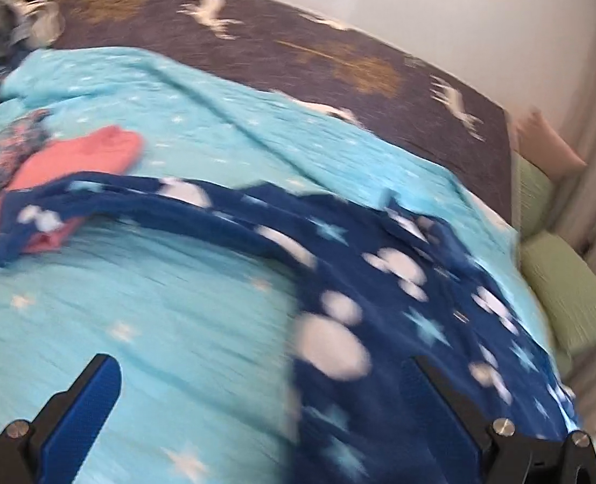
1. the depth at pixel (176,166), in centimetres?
Pixel (176,166) lies at roughly 44.8 centimetres from the camera.
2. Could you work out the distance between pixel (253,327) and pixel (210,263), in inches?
The direct distance between pixel (253,327) and pixel (210,263) works out to 3.1 inches.
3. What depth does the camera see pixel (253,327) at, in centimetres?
From the lens, pixel (253,327) is about 26.0 centimetres away.
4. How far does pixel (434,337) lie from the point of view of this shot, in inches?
The camera is separated from pixel (434,337) by 12.6 inches.
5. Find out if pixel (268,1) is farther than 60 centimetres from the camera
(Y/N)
Y.
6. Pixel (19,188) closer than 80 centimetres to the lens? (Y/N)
Y.
